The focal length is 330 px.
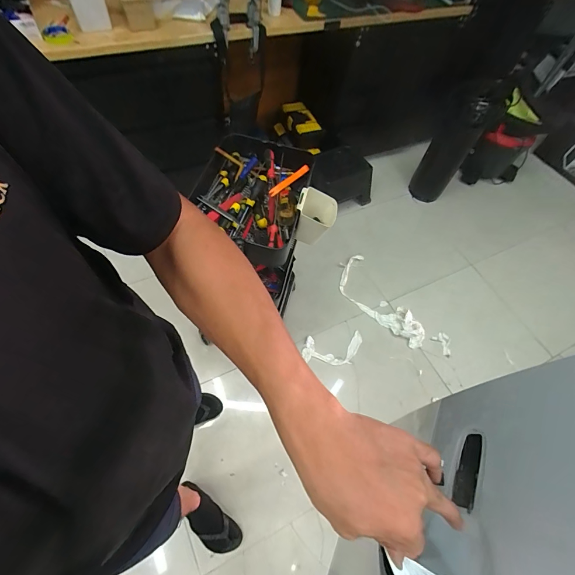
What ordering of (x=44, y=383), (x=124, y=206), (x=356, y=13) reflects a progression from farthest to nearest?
1. (x=356, y=13)
2. (x=124, y=206)
3. (x=44, y=383)

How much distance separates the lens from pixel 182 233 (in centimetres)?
29.1

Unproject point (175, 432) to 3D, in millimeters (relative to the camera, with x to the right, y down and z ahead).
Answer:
(-130, 167, 384)

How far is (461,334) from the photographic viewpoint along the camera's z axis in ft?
5.583

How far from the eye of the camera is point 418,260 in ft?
6.240

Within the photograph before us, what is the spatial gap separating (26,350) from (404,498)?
258 millimetres

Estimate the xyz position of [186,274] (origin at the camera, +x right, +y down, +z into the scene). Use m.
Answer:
(-0.089, -0.012, 0.292)

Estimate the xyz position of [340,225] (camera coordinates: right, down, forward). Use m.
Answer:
(0.311, -0.366, 1.963)

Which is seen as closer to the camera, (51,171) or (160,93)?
(51,171)

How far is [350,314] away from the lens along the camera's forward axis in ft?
5.457

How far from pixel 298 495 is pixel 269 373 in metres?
1.199

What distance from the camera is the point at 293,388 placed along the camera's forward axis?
0.870ft

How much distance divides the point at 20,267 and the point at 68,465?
0.433ft

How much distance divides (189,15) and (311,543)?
206.3 cm

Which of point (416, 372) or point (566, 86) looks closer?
point (416, 372)

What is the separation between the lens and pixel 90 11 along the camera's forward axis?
3.740 feet

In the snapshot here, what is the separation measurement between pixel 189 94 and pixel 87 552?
1.542 meters

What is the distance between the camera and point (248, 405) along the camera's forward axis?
1447 millimetres

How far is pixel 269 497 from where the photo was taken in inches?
48.04

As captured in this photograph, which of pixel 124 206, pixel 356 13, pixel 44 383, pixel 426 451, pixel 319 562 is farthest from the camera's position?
pixel 356 13

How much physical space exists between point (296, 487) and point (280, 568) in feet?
0.792

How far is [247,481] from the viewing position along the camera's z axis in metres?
1.247

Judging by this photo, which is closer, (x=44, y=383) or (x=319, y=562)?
(x=44, y=383)
